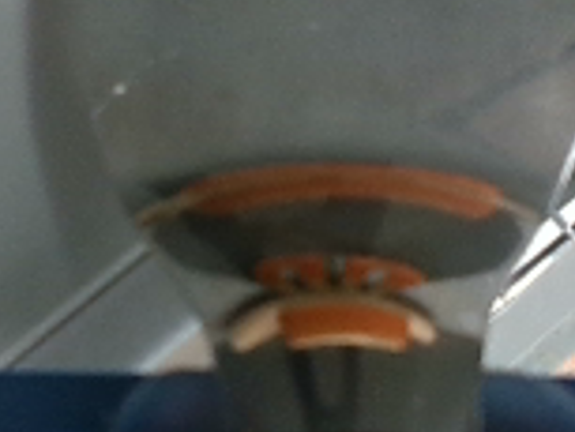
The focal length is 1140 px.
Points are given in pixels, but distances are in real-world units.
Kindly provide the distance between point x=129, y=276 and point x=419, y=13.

That's roughly 3.7 cm.

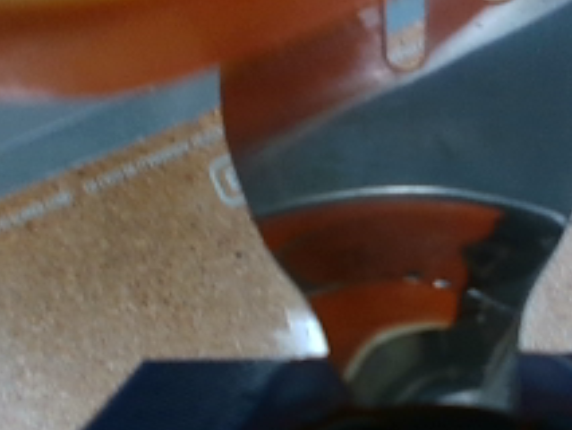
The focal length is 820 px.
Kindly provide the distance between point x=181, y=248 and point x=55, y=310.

That's roughly 4.0 cm.

